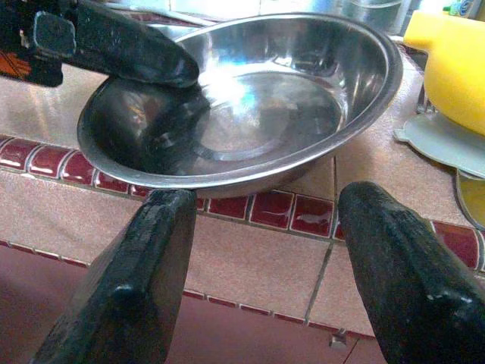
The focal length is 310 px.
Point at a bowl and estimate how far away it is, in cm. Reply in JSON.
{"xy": [265, 98], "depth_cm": 19.7}
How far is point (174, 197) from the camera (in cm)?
8.5
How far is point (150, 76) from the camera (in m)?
0.163
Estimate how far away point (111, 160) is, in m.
0.118
